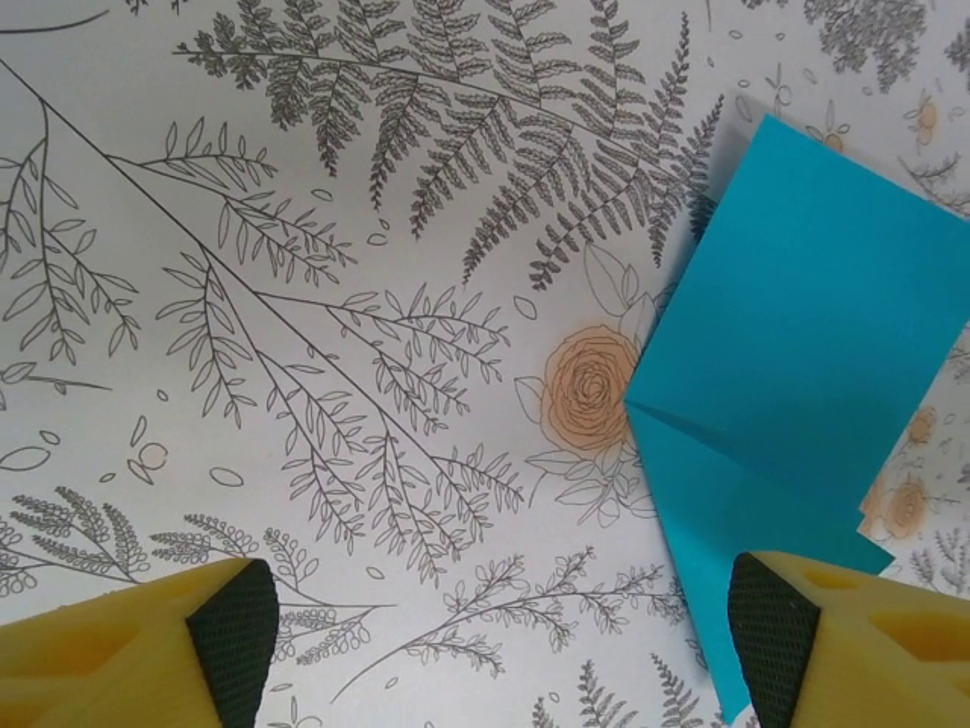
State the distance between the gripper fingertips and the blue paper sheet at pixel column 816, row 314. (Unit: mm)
153
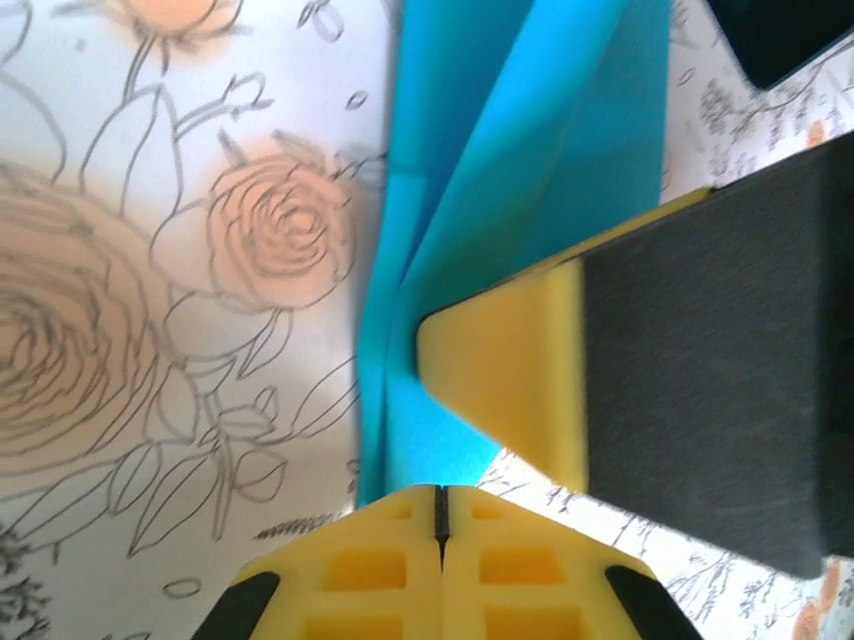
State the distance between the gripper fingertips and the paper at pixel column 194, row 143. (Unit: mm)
74
